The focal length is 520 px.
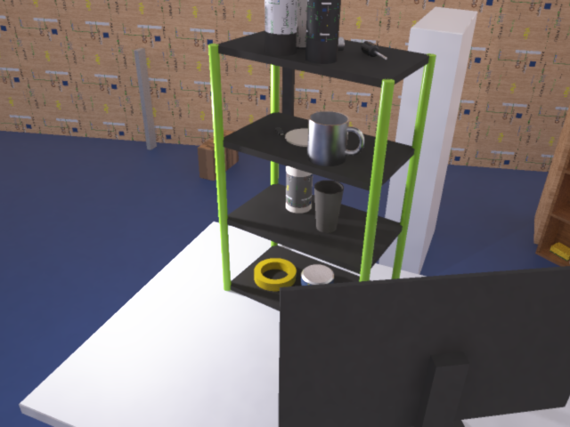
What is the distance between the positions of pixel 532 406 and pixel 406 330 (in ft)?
1.14

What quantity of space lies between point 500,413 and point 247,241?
33.92 inches

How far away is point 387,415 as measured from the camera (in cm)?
86.2

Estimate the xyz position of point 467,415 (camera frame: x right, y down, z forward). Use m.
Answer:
(0.321, 0.357, 0.892)

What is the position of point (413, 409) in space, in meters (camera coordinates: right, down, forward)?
(0.218, 0.332, 0.862)

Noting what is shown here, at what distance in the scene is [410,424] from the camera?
2.897 ft

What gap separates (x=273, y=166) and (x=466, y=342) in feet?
2.41

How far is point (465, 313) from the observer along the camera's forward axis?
0.76 metres

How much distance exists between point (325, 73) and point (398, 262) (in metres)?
0.56

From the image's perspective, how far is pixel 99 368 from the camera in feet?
3.72

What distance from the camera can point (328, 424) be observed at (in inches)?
33.58

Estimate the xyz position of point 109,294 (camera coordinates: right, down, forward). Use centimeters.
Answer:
(-83.7, 38.7, 253.9)

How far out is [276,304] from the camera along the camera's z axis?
4.225 ft

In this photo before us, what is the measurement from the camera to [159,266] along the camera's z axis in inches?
107.39

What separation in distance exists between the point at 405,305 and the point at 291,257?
0.74 metres

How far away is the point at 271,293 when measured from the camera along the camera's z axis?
1325 mm

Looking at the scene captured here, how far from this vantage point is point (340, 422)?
33.66 inches

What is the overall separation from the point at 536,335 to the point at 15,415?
6.166 feet
